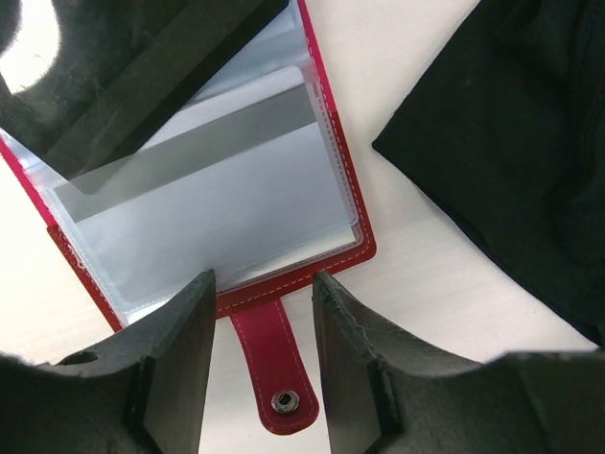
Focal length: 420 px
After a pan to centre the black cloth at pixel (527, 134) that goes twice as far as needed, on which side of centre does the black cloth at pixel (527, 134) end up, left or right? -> left
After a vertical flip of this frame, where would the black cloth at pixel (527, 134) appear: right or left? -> right
